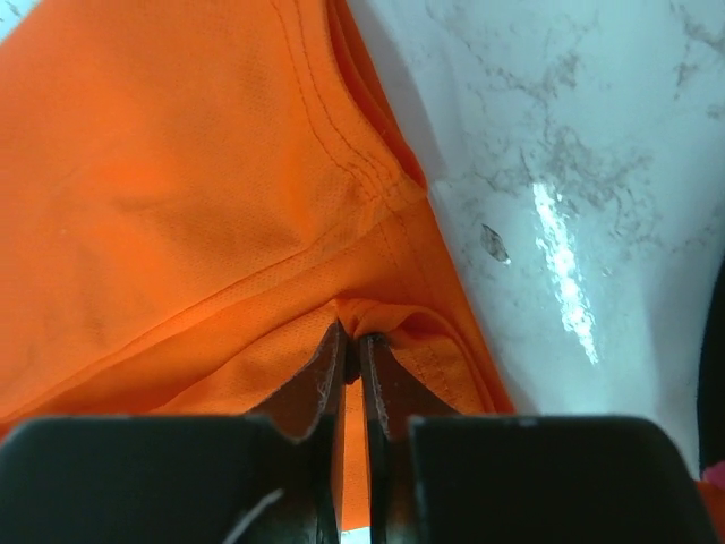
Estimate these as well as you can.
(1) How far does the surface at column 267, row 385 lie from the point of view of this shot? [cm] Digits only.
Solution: 16.1
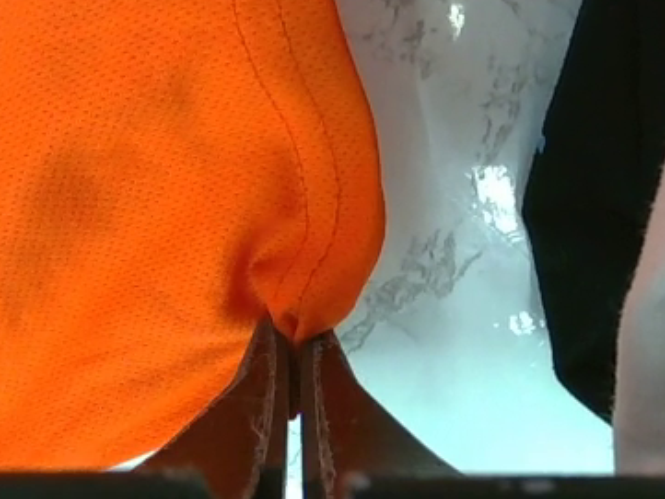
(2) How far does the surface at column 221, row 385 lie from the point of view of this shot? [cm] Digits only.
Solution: 15.4
